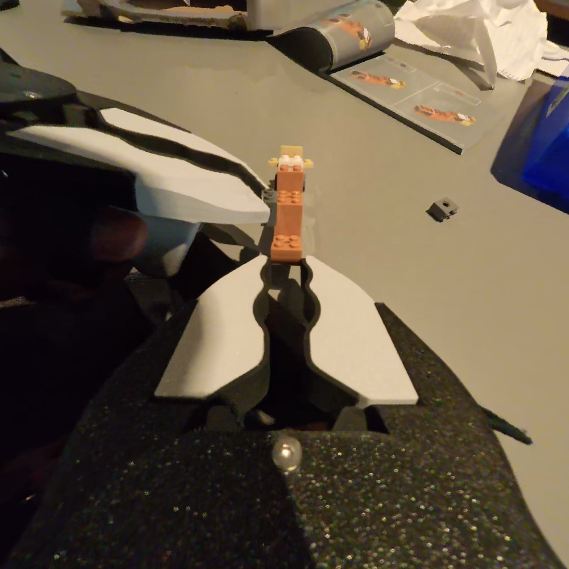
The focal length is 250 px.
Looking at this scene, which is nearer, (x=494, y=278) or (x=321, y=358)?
(x=321, y=358)

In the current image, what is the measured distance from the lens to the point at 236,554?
0.040m

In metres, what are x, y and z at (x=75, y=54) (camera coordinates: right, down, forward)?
(-0.230, -0.254, 0.275)

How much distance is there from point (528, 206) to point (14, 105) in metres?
0.340

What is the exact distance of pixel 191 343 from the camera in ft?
0.256

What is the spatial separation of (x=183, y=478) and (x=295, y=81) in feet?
1.214

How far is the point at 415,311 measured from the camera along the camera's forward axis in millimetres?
160

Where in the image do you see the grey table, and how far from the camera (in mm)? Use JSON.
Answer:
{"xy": [377, 269], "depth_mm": 173}

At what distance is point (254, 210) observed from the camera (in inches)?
4.48

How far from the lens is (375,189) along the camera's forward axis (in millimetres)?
213

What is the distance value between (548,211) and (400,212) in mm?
139

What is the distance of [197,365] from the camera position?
0.071 m

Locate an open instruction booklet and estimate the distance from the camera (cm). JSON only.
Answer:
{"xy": [410, 99], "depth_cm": 28.9}

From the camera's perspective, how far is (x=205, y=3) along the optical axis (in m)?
0.379

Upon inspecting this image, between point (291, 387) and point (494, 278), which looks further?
point (494, 278)

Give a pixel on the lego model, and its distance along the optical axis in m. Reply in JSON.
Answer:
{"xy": [290, 204], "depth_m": 0.138}

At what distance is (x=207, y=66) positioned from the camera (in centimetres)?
28.9

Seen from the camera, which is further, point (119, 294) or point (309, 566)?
point (119, 294)

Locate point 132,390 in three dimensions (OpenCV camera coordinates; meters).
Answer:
(-0.038, 0.027, 0.065)

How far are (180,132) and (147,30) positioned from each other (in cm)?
33.4

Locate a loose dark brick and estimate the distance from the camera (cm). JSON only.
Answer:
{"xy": [443, 209], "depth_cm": 19.4}
